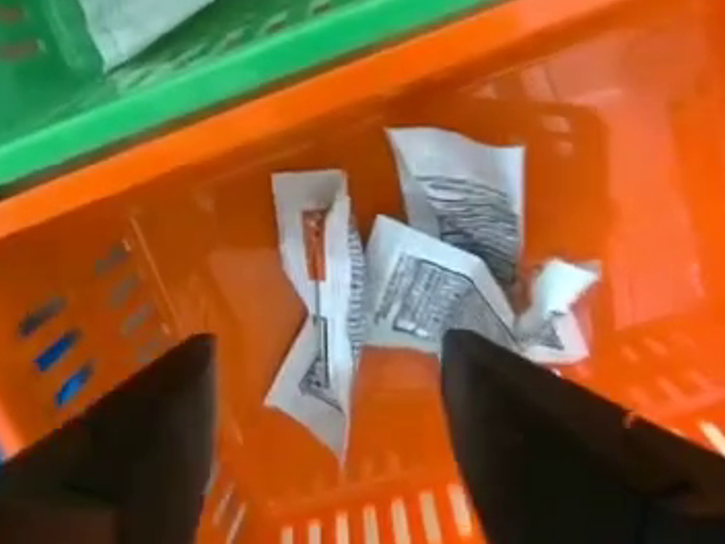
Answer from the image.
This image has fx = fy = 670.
So how far away from us is the green tray at pixel 202,69 in this picture?
A: 8.1 centimeters
B: 2.5 centimeters
C: 4.5 centimeters
A
How far back is the spot at pixel 126,5 relative to the spot at pixel 559,9, as seen by the camera?
A: 2.3 centimeters
B: 4.0 centimeters
B
How far is the spot at pixel 674,452 from me, looking through this camera?
A: 3.7 centimeters
B: 1.9 centimeters
C: 7.0 centimeters
C
What's the z-distance of the spot at pixel 431,365 from the camera?
A: 73.6 centimeters
B: 15.7 centimeters
C: 159.2 centimeters
D: 34.0 centimeters
B
Need to know the nearer one: the spot at pixel 85,64 or the spot at pixel 592,303.
A: the spot at pixel 592,303
B: the spot at pixel 85,64
B
Depth of the spot at pixel 435,196 from the viewer?
A: 13.6 centimeters
B: 5.8 centimeters
C: 8.9 centimeters
D: 20.9 centimeters
A
Estimate the true distance between the spot at pixel 559,9 and the green tray at pixel 202,69.
A: 4.3 centimeters
B: 9.2 centimeters
C: 19.6 centimeters
A
